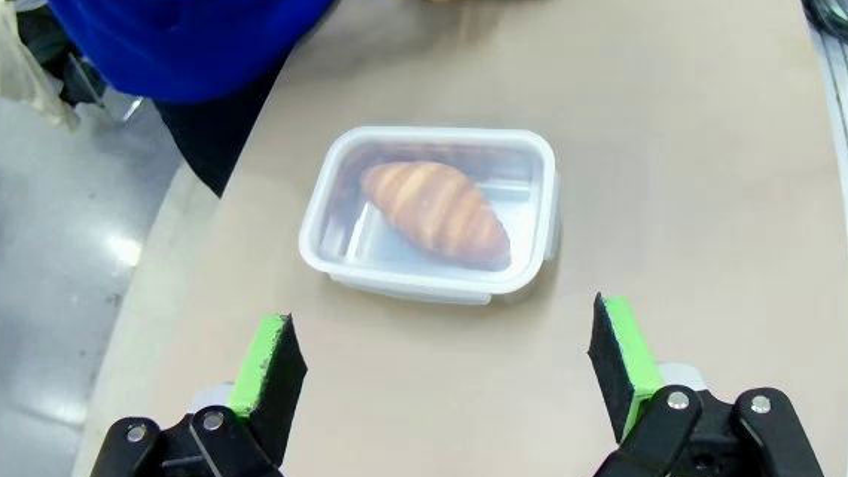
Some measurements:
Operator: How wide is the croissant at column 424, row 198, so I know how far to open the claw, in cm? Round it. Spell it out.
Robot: Seven centimetres
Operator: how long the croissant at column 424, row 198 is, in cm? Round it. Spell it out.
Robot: Thirteen centimetres
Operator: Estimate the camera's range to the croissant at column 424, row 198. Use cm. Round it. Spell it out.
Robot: Forty-two centimetres
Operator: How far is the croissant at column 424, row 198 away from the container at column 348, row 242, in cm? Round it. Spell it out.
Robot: Eight centimetres
